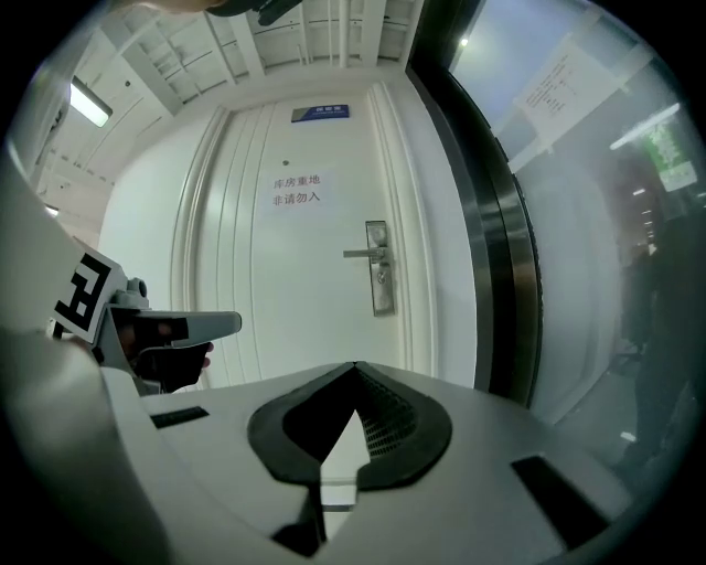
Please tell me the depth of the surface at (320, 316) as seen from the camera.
Close to 54.7 centimeters.
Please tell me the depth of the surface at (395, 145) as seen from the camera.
Close to 55.4 centimeters.
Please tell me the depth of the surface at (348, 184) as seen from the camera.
Close to 58.2 centimeters.
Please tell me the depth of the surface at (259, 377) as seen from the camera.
Close to 51.8 centimeters.
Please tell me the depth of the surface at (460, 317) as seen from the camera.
Close to 52.6 centimeters.
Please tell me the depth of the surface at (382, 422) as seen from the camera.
Close to 7.4 centimeters.
